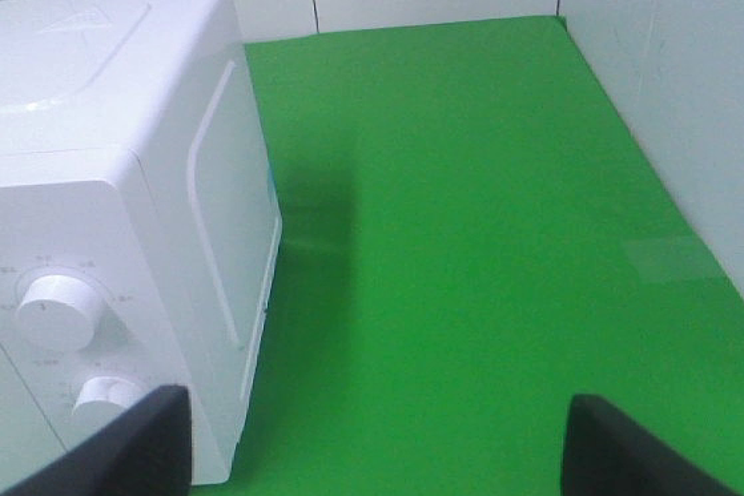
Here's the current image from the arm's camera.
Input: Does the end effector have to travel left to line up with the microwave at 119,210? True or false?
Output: True.
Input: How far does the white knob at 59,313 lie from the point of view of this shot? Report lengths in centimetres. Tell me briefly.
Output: Approximately 31 centimeters.
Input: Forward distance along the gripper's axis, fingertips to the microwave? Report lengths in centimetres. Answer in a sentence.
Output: It's 19 centimeters.
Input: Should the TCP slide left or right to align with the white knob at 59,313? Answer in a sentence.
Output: I'm going with left.
